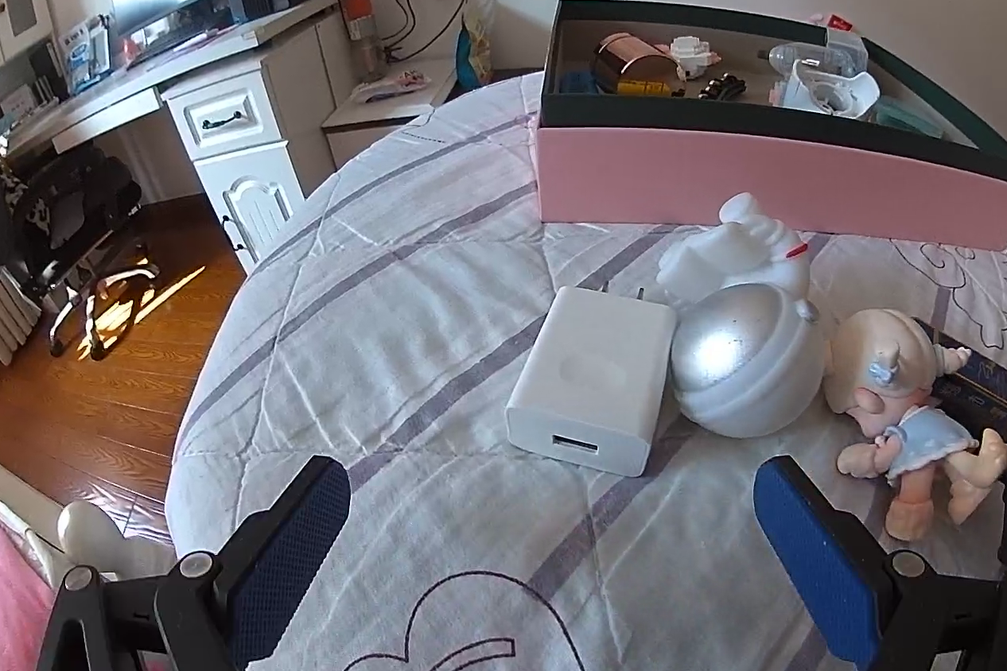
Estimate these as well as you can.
<question>To grasp the white charger block, what opening width is needed? (in millimeters)</question>
<answer>38</answer>
